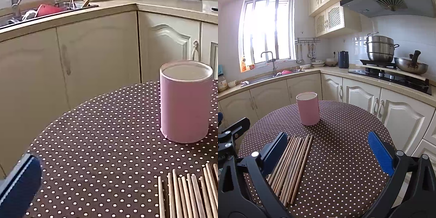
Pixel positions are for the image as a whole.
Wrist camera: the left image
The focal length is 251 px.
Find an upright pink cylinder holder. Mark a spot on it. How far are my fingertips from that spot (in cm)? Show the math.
Where the fingertips would meet: pixel (142, 149), depth ≈ 13.1 cm
Upright pink cylinder holder: pixel (186, 108), depth ≈ 36.8 cm
Ahead = object depth − fingertip depth = 36.8 − 13.1 = 23.7 cm
Right of the fingertips ≈ 6.6 cm
Down from the fingertips ≈ 0.0 cm
Total distance = √(ahead² + right² + down²) = √(23.7² + 6.6² + 0.0²) = 24.6 cm
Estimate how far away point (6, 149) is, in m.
1.016
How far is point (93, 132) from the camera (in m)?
0.433
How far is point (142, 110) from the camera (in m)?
0.493
